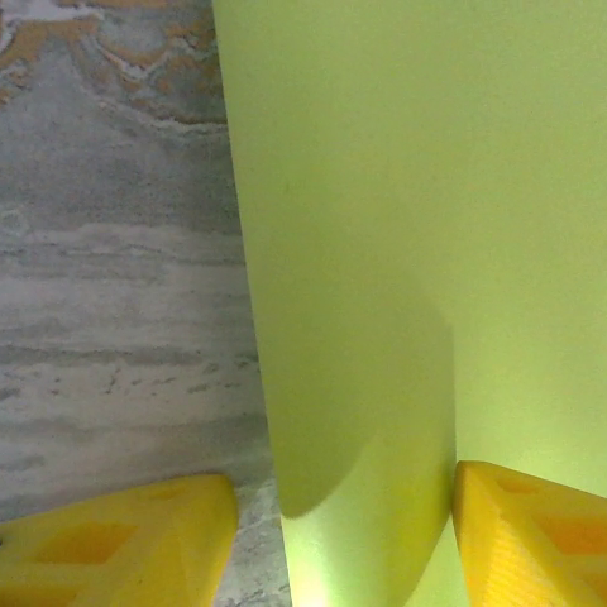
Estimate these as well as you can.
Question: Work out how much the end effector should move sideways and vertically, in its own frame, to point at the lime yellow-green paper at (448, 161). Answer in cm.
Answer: Shift 1.9 cm to the right and 5.8 cm up.

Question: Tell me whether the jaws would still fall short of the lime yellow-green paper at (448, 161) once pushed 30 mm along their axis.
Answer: No

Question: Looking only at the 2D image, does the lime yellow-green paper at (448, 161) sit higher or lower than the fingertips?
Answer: In the 2D image, the lime yellow-green paper at (448, 161) appears higher than the fingertips.

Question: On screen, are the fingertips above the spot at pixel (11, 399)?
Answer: No.

